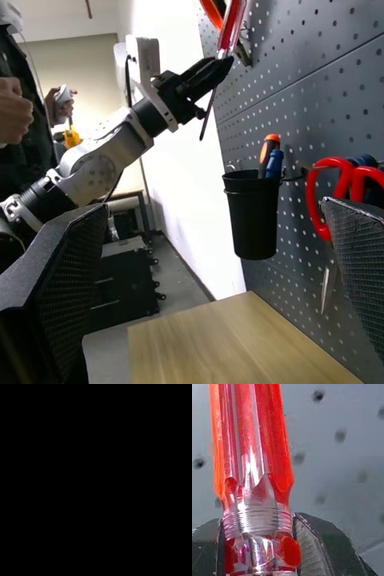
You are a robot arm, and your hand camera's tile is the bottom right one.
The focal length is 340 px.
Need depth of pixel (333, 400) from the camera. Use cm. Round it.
Looks like 20 cm.
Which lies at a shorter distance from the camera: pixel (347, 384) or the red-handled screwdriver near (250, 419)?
Should be the red-handled screwdriver near (250, 419).
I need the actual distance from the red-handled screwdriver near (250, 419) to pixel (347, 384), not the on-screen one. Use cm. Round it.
About 11 cm, straight-line.
